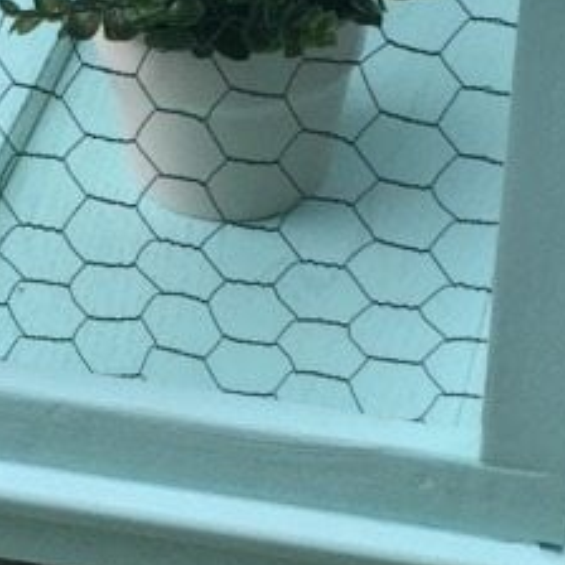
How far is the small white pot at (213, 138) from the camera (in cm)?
152.5
